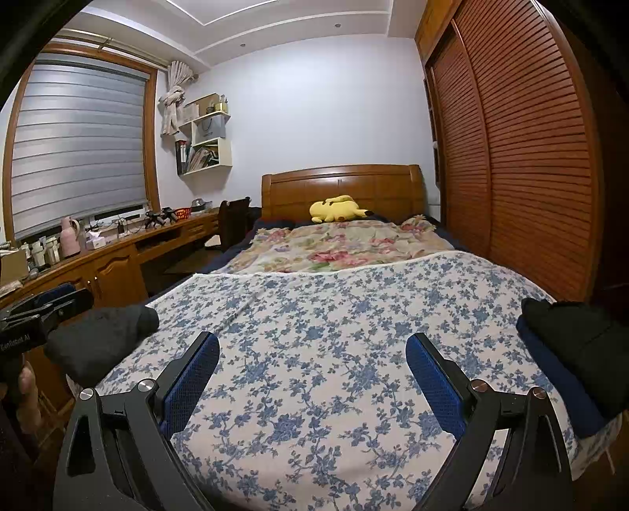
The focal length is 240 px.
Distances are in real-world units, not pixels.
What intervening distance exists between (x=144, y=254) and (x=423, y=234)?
64.41 inches

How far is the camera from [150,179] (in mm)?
1656

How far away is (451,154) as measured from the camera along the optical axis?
1369 millimetres

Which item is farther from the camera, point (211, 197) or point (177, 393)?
point (211, 197)

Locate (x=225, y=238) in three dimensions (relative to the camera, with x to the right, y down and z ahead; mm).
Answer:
(-552, -203, 1494)

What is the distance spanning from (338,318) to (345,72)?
7.257 feet

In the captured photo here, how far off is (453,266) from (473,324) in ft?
1.029

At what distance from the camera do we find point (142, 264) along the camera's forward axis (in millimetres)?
1262

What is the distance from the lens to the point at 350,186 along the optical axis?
191.6cm

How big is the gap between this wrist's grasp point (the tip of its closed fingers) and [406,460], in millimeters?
210

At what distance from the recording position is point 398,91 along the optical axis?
1656 millimetres

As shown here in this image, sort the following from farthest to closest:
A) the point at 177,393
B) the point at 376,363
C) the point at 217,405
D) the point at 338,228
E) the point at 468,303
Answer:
the point at 338,228 → the point at 468,303 → the point at 376,363 → the point at 217,405 → the point at 177,393

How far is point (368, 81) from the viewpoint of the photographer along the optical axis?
1677 millimetres

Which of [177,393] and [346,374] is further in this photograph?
[346,374]

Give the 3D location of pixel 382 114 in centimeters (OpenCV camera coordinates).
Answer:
(59.3, -133.2, 176.3)

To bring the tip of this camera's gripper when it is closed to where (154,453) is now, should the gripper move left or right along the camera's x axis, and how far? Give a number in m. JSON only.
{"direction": "left", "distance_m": 0.043}

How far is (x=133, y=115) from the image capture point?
4.375 feet

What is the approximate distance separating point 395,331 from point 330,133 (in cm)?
192.8

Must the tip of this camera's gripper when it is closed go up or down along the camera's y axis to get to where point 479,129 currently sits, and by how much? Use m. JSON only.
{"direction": "up", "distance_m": 0.779}

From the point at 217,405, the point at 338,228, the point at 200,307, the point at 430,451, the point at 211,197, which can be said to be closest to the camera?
the point at 430,451

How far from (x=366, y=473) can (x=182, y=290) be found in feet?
2.792

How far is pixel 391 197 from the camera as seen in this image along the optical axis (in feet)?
6.125

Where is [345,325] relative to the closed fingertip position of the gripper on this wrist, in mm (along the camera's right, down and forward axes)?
(67, 81, 390)

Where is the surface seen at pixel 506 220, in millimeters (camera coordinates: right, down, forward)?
(887, -227, 862)

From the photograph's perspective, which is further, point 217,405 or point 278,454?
point 217,405

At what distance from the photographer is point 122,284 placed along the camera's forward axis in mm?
1059

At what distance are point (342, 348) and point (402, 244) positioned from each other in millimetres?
820
